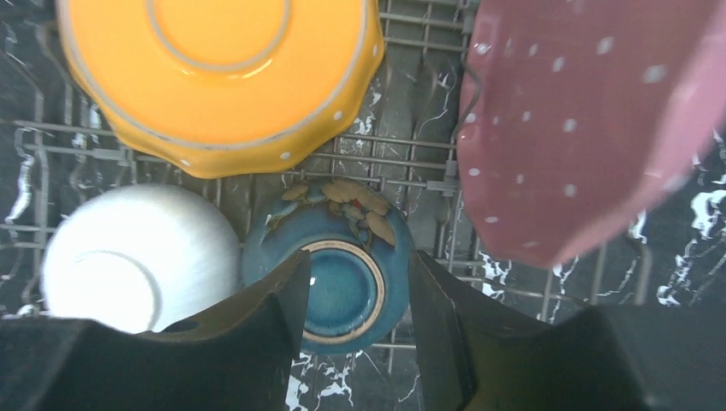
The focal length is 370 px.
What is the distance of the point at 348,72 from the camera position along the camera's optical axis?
0.215 metres

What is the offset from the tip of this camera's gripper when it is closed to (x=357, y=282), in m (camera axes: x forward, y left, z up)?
(0.060, 0.002, -0.022)

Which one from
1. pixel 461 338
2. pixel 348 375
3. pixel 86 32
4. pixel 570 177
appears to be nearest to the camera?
pixel 461 338

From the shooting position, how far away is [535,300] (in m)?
0.303

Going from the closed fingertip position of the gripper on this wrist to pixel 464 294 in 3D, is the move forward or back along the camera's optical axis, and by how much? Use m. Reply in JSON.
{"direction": "back", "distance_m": 0.055}

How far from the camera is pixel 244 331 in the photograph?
0.071 meters

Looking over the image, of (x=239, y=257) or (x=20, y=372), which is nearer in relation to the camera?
(x=20, y=372)

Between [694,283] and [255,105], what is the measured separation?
37.8 cm

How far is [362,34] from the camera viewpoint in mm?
216

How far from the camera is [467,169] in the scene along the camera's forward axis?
25.8 centimetres

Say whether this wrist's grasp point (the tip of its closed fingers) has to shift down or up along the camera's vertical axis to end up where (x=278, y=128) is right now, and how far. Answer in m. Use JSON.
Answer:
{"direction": "up", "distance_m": 0.065}

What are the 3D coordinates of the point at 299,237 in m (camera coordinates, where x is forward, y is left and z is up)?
(0.209, 0.036, -0.016)

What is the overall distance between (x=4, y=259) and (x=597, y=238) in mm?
371

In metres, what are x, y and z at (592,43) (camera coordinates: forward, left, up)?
(0.146, -0.091, 0.066)

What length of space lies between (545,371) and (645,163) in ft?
0.291

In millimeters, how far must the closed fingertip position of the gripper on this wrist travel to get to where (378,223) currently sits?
74

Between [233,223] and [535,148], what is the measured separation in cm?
20.9

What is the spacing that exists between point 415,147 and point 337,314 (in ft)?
0.452

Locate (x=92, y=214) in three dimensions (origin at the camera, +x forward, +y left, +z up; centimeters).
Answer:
(20.1, 14.8, -0.3)

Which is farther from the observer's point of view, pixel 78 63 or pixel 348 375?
pixel 348 375

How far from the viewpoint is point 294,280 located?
4.50 inches

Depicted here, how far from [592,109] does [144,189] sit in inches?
9.22

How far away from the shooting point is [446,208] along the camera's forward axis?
28.7cm

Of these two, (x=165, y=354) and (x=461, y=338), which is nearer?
(x=165, y=354)

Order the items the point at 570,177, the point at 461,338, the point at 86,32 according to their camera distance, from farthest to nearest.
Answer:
the point at 86,32 → the point at 570,177 → the point at 461,338

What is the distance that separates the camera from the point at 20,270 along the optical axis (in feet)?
0.883

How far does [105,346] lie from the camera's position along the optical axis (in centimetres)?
3.6
